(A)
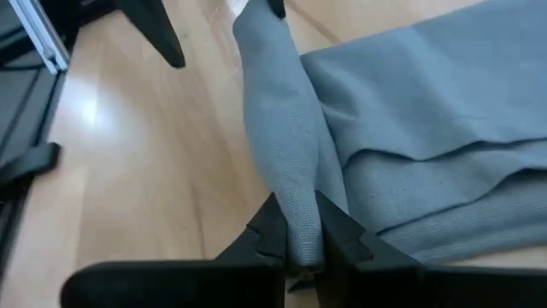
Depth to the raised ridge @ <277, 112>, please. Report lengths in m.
Around 0.104 metres
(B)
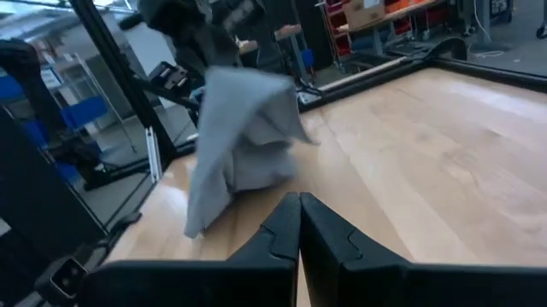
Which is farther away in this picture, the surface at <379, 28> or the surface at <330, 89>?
The surface at <379, 28>
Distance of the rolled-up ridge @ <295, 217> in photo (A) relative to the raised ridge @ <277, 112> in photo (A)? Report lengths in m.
Around 0.041 metres
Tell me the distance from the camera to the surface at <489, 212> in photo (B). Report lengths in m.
Around 0.266 metres
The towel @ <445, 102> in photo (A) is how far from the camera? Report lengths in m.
Around 0.114 metres
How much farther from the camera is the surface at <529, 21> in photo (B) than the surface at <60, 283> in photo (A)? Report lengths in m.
2.978 metres
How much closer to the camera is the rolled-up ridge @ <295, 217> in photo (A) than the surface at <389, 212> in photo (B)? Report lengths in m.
0.232 metres
